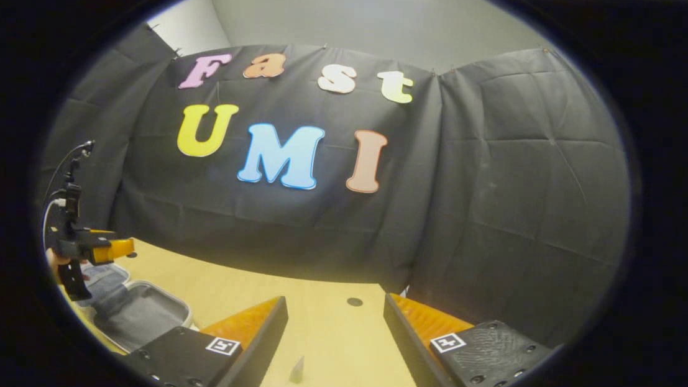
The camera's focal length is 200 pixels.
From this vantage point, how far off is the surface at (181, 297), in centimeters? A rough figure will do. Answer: Around 34 centimeters.
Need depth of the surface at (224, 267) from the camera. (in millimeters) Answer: Around 588 millimeters.
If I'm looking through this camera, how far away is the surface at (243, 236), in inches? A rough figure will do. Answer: Around 29 inches.
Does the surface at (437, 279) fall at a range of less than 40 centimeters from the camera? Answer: No.
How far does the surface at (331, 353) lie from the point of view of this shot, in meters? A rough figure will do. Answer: Around 0.31 meters.
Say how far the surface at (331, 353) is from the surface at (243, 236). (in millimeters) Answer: Around 634 millimeters.
